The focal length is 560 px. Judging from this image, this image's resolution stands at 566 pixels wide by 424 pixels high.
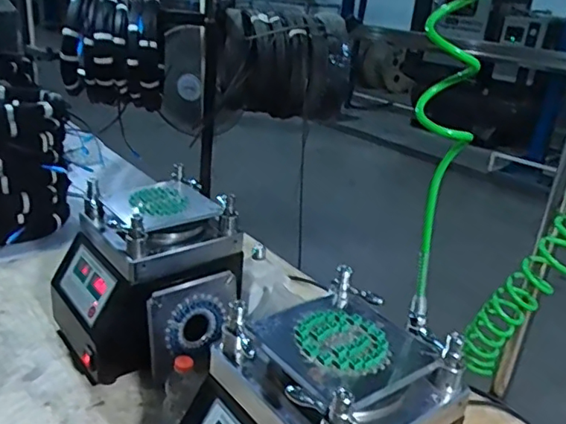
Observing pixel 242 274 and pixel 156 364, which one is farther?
pixel 242 274

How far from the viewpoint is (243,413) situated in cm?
63.9

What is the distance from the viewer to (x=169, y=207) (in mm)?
969

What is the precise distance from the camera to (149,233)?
34.41 inches

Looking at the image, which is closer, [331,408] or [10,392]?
[331,408]

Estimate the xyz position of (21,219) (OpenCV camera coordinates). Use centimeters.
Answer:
(-68.3, 1.8, 141.1)

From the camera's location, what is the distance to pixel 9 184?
1348 millimetres

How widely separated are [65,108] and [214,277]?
71.5 centimetres

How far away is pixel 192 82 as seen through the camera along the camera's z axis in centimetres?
226.1

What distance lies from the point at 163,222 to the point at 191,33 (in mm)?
1304

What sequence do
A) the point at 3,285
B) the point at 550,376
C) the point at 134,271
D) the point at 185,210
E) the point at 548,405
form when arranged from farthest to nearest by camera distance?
the point at 550,376 > the point at 548,405 > the point at 3,285 > the point at 185,210 > the point at 134,271

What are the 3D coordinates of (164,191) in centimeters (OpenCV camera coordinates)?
(-21.5, -3.7, 99.6)

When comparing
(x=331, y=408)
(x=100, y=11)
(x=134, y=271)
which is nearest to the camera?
(x=331, y=408)

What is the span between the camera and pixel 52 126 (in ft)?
4.573

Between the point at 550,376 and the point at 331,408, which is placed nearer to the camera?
the point at 331,408

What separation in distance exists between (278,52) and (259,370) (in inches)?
40.59

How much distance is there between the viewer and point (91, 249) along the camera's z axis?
98.3 cm

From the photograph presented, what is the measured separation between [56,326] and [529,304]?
83.6 centimetres

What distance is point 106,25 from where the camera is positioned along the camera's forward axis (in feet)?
4.817

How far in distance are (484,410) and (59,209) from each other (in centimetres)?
112.6

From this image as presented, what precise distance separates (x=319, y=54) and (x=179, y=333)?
35.78 inches

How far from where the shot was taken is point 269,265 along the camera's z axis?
3.465 ft

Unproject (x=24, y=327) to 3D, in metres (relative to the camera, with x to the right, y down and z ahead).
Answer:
(-0.499, 0.224, 1.044)
